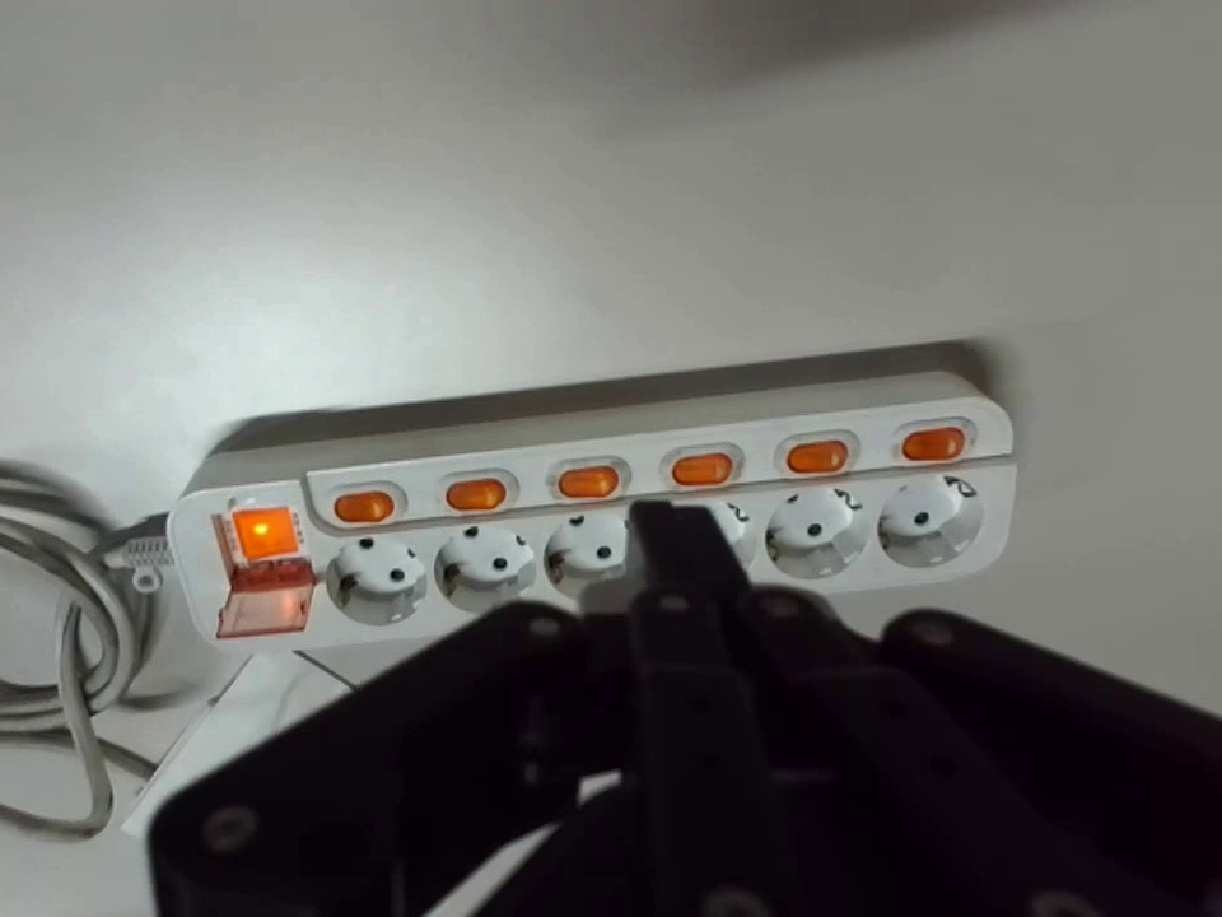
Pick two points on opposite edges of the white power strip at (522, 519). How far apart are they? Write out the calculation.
Actual span ≈ 31.2 cm
Edge pixels: (175, 556), (1014, 469)
Span in pixels = √((1014 − 175)² + (556 − 469)²) = 843 px
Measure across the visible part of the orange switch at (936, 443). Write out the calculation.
Actual span ≈ 2.2 cm
Edge pixels: (903, 443), (965, 443)
Span in pixels = 965 − 903 = 62 px
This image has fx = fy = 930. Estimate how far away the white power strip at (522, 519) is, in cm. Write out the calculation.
Distance = focal length × actual span ÷ span in pixels = 930 × 31.2 ÷ 843 = 34.4 cm
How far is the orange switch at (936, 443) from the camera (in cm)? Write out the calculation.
Distance = focal length × actual span ÷ span in pixels = 930 × 2.2 ÷ 62 = 33.0 cm
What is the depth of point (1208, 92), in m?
0.325
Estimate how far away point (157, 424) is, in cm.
37.3
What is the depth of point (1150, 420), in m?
0.377
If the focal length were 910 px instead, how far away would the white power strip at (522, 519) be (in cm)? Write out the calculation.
Distance = focal length × actual span ÷ span in pixels = 910 × 31.2 ÷ 843 = 33.7 cm
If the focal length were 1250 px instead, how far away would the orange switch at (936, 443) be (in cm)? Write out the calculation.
Distance = focal length × actual span ÷ span in pixels = 1250 × 2.2 ÷ 62 = 44.4 cm
